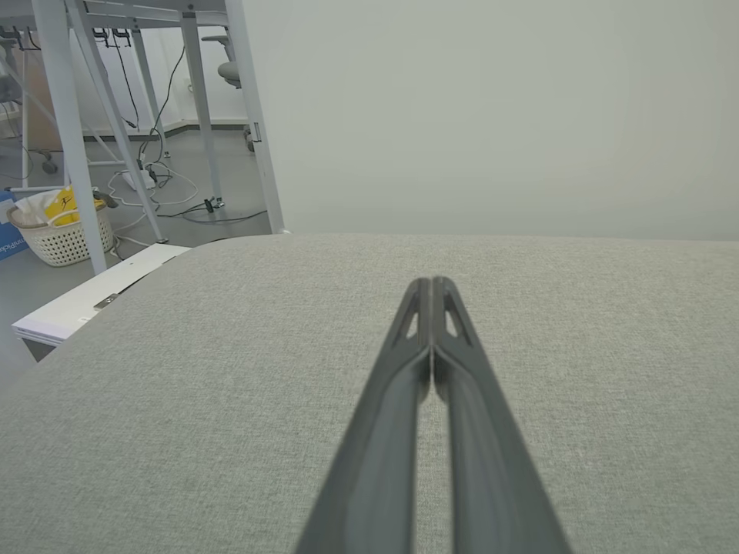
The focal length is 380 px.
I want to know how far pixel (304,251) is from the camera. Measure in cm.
Around 46.5 cm.
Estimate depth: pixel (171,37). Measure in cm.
244.0 cm from the camera.
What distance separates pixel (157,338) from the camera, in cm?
Roughly 34.9 cm.
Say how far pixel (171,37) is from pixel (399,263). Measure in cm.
Approximately 283.9 cm.
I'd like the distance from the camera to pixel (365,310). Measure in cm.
Its depth is about 34.2 cm.
